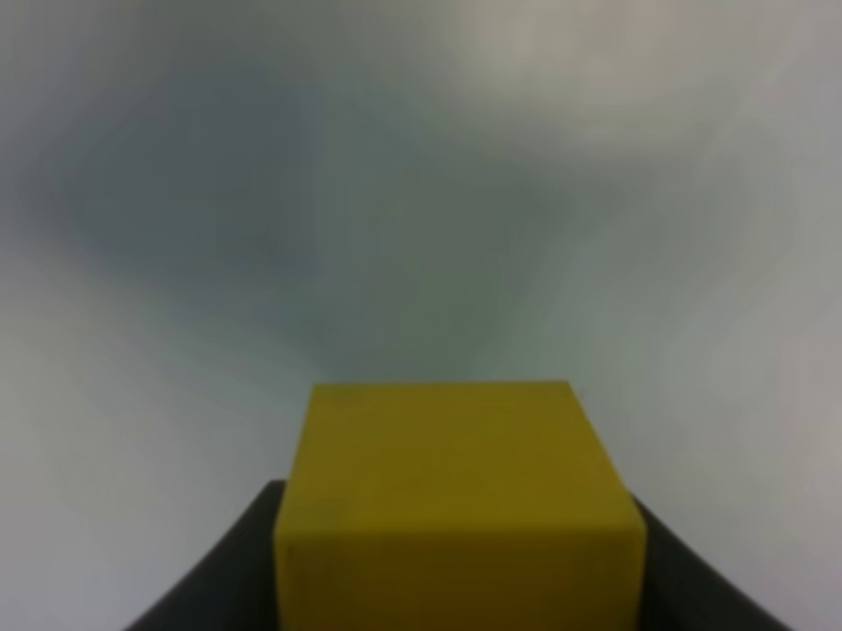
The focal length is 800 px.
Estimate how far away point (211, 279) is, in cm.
16.4
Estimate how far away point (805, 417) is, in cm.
18.0
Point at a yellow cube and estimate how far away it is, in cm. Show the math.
Pixel: (461, 506)
Endpoints: (282, 506), (634, 506)
Apparent span = 634 - 282 = 352 px
True span: about 4.5 cm
Depth = focal length * true span / apparent span = 800 * 4.5 / 352 = 10.2 cm
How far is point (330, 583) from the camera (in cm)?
9.5
